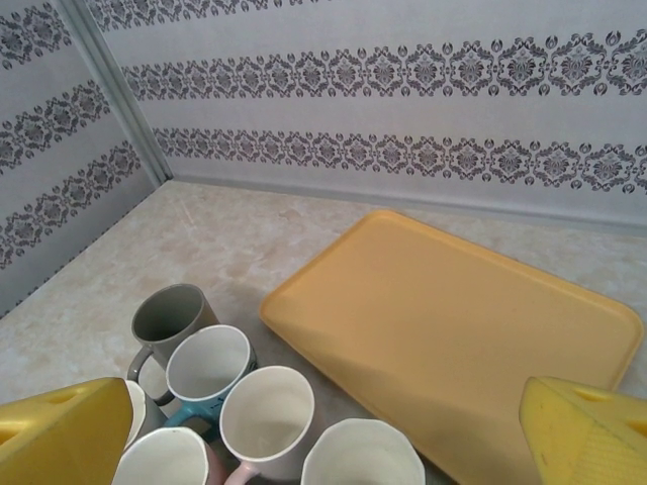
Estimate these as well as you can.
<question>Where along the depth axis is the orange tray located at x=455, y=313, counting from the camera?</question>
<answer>approximately 47.8 centimetres</answer>
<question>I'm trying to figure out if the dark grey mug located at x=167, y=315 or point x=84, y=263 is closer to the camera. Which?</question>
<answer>the dark grey mug located at x=167, y=315</answer>
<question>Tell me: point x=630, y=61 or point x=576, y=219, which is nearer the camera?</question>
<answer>point x=630, y=61</answer>
